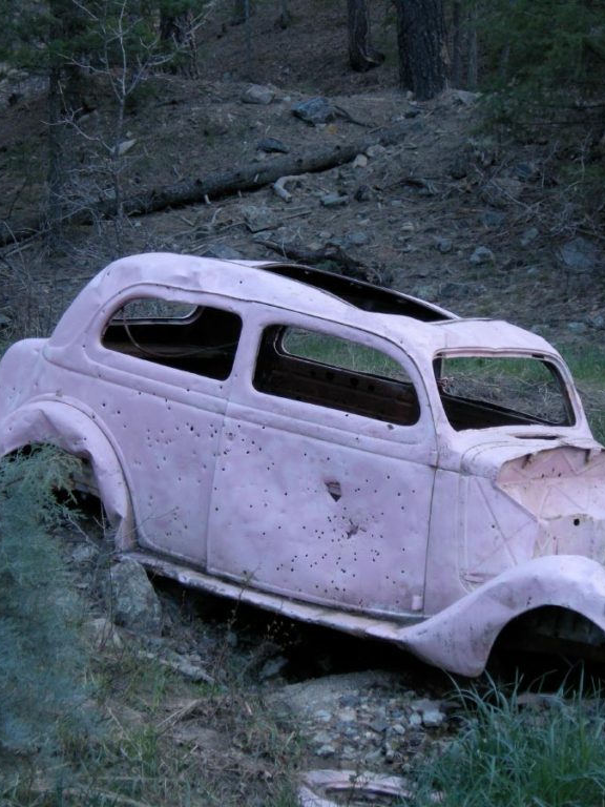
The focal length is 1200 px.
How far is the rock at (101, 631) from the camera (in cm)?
515.6
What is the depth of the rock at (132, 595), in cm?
553.9
